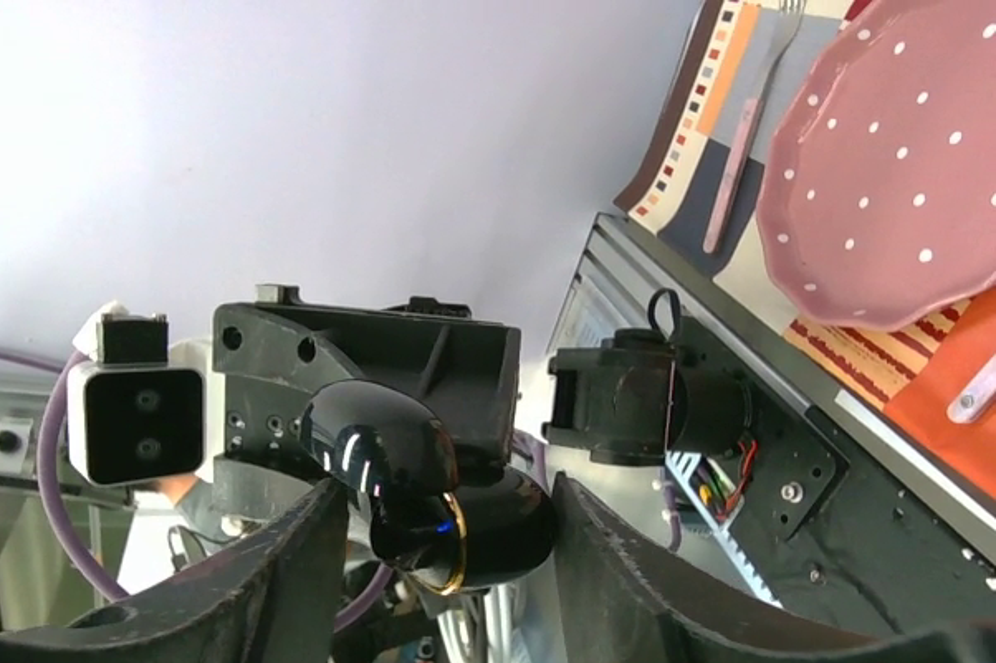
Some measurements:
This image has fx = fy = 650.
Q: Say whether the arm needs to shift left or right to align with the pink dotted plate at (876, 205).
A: Right
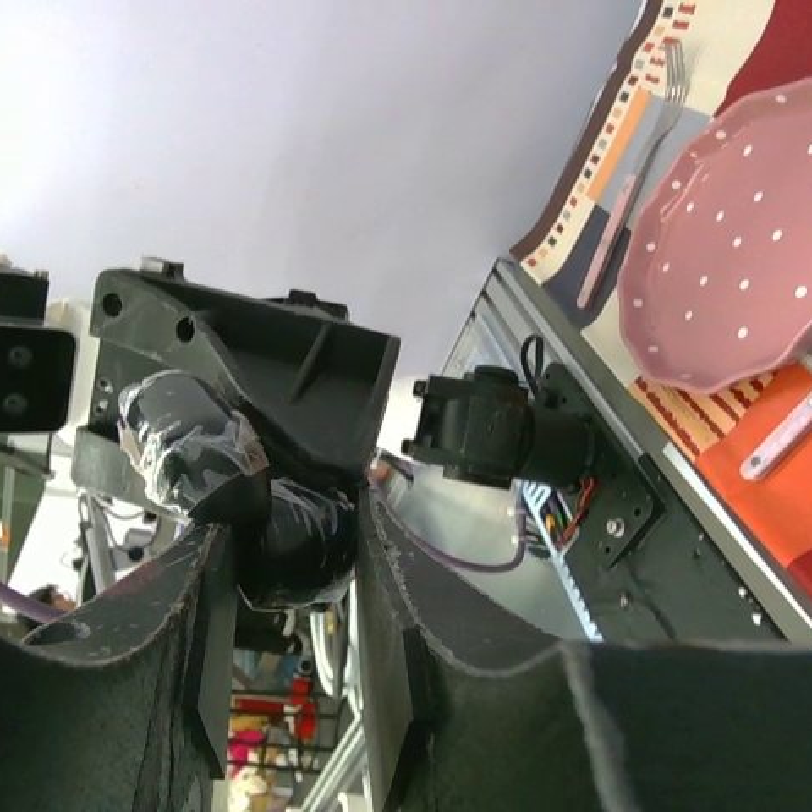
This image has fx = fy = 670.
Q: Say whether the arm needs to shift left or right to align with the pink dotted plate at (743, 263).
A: Right
